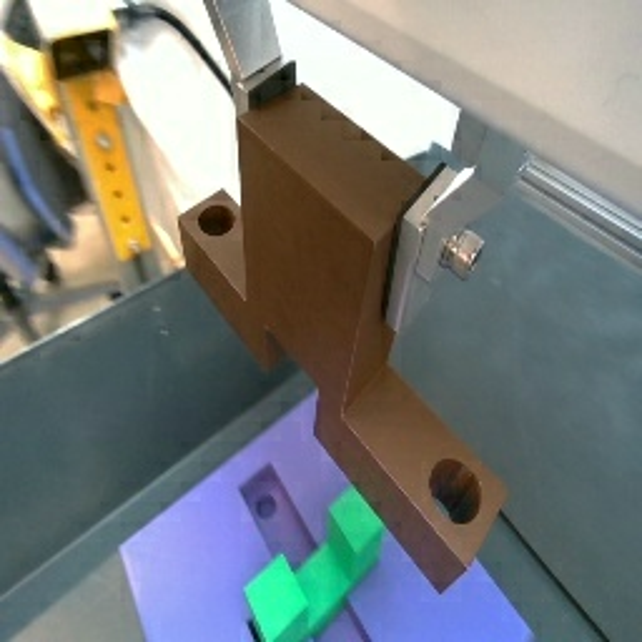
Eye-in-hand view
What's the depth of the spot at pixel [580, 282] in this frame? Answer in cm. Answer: The camera is 36.6 centimeters from the spot at pixel [580, 282].
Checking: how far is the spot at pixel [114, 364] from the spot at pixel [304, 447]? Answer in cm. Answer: Somewhere around 18.2 centimeters.
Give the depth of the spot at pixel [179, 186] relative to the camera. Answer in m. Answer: About 0.363 meters from the camera.
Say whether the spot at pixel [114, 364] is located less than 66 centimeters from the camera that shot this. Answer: yes
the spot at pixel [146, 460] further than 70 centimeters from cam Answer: no
